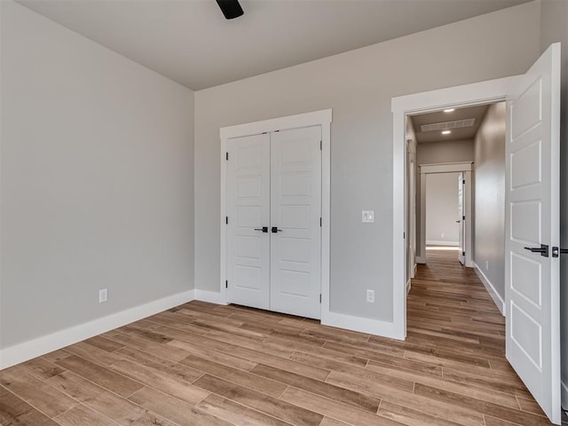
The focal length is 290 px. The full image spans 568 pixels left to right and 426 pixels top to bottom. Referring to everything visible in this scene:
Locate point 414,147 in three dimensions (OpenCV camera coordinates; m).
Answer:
(2.59, -1.29, 5.83)

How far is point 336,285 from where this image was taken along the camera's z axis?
9.98ft

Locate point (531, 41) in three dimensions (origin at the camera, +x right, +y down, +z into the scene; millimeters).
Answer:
(1924, -1337, 2291)

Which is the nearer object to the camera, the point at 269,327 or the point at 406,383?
the point at 406,383

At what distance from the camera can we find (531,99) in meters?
1.88

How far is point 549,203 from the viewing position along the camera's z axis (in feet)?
5.33

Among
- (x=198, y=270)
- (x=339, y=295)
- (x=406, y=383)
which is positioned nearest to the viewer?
(x=406, y=383)

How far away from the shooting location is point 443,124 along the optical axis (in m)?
5.10

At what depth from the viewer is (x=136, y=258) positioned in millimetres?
3219

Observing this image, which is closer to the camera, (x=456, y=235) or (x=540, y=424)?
(x=540, y=424)

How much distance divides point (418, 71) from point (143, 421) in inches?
131

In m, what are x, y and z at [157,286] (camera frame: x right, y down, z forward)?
(-1.49, 0.87, 3.48)

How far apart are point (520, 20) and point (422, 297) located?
127 inches

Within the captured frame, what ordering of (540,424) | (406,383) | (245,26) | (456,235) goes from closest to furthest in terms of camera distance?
(540,424)
(406,383)
(245,26)
(456,235)

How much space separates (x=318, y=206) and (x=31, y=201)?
2.51 m

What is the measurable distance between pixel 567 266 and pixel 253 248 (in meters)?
2.76

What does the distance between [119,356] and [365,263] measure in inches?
90.8

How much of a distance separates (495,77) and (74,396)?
3.85 meters

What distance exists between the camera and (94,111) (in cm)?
281

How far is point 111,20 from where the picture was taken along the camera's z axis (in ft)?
8.17

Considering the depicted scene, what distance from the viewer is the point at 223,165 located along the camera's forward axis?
3.74m

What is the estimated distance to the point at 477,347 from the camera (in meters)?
2.55

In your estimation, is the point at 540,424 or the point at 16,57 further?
the point at 16,57
